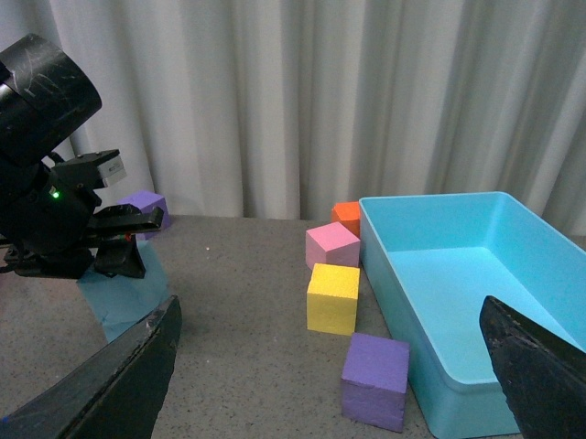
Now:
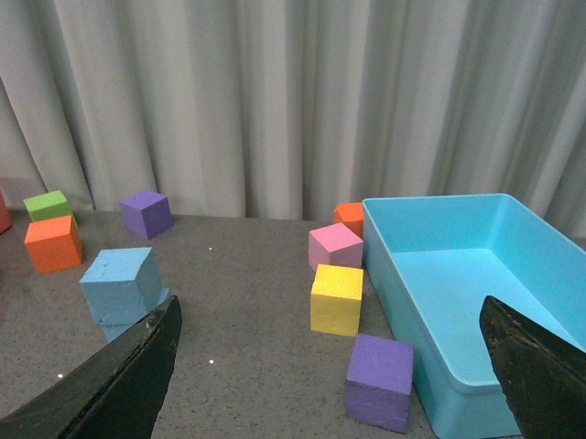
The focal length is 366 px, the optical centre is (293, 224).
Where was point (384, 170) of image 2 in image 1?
[381, 169]
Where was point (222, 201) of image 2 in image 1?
[220, 201]
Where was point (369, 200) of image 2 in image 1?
[366, 199]
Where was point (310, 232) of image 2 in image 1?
[307, 232]
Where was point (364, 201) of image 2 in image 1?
[361, 200]
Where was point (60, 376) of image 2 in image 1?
[57, 376]
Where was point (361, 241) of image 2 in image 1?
[358, 240]
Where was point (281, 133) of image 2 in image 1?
[278, 133]
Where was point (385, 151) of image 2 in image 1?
[383, 150]
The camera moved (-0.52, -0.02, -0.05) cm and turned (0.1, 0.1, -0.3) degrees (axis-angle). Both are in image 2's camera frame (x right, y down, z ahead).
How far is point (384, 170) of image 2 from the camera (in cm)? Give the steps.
Match in image 1: (381, 169)
Lens distortion: small
Without the rotation = (381, 169) rotated by (-0.1, -0.1, 0.3) degrees = (381, 170)
Parallax in x = 381 - 384 = -3 px, too small to triangulate
Depth by eye: about 72.4 cm
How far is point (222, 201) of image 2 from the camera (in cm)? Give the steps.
Match in image 1: (220, 201)
Lens distortion: small
Without the rotation = (220, 201) rotated by (-0.1, -0.1, 0.3) degrees = (219, 201)
Parallax in x = 219 - 222 = -3 px, too small to triangulate
Depth by eye: about 69.4 cm
